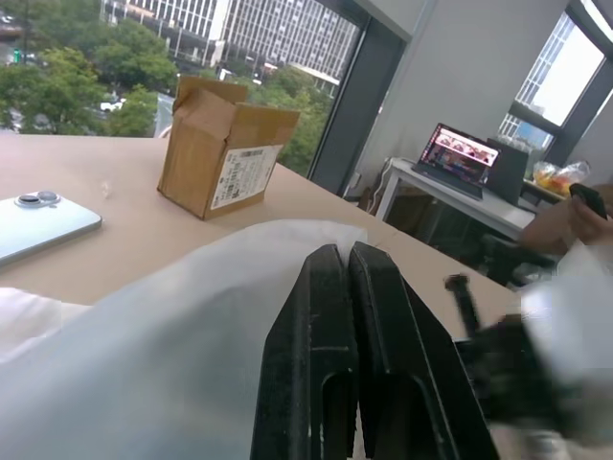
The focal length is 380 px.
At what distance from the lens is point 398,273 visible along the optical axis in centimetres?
7.7

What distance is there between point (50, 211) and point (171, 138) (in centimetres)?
15.3

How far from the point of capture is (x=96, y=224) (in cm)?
34.7

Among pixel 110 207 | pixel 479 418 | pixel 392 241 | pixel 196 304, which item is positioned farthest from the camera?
pixel 392 241

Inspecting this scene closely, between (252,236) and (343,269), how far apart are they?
0.041 metres

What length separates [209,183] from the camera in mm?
430

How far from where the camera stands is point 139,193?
44.5 cm

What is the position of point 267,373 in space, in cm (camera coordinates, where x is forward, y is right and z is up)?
(6.3, -0.6, -2.3)

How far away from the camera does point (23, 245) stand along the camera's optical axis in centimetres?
28.3

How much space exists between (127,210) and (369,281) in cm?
38.4

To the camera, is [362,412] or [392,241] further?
[392,241]

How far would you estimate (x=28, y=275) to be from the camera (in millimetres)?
266

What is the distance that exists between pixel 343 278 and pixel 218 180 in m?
0.379

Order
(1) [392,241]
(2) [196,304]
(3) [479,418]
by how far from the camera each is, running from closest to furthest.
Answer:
1. (3) [479,418]
2. (2) [196,304]
3. (1) [392,241]

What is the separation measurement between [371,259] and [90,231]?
33.0 cm

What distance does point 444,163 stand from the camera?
1504 mm

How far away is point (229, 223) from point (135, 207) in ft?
0.347

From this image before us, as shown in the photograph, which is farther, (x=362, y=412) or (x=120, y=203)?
(x=120, y=203)

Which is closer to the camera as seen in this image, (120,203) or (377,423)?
(377,423)

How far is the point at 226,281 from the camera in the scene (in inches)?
3.87

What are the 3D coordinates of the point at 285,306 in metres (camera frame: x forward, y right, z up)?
(0.073, -0.003, -0.014)

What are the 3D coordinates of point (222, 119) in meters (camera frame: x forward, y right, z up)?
(0.402, -0.084, 0.119)

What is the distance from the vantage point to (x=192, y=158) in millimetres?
429
